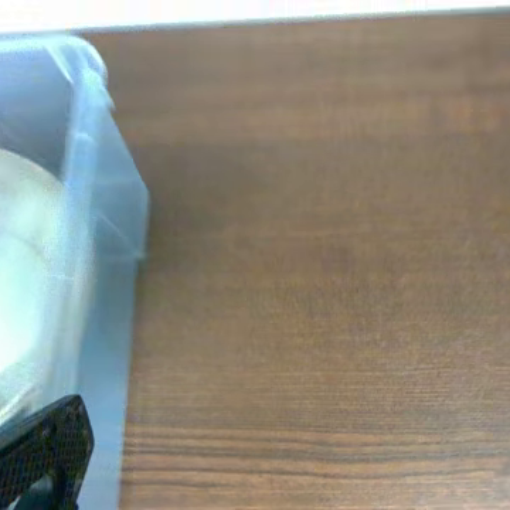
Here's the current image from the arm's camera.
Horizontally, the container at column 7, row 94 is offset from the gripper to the left.
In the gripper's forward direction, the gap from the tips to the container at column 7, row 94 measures 24 centimetres.
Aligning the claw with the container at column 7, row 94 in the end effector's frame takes 20 centimetres to the left and 4 centimetres up.
